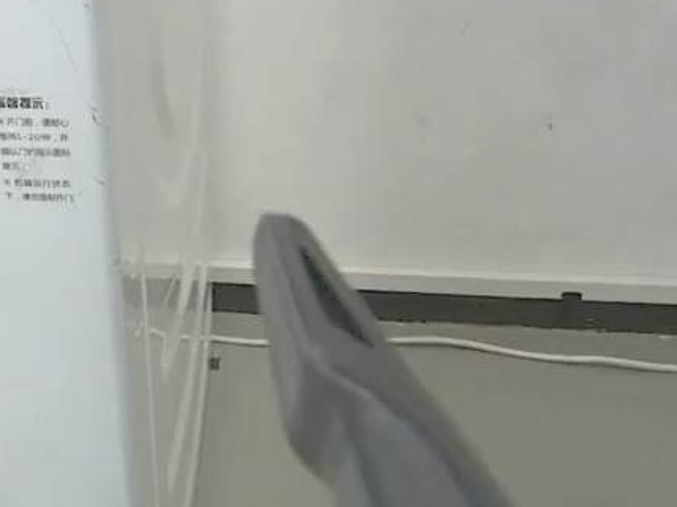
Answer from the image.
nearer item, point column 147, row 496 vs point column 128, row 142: Point column 128, row 142
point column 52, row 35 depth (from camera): 279 millimeters
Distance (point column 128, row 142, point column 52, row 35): 66 millimeters
